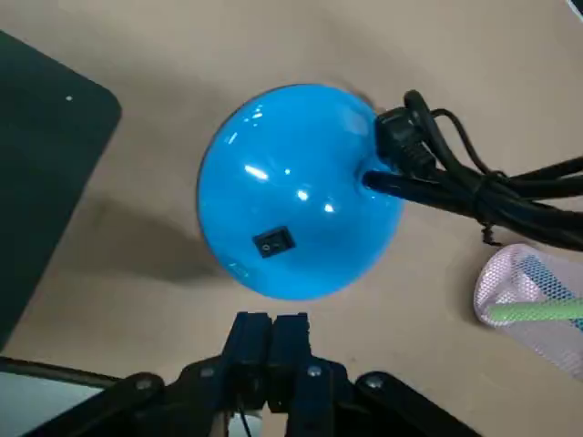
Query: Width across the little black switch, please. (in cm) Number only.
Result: 1.4
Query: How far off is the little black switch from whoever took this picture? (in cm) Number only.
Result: 19.4
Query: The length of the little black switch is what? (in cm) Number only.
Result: 2.0
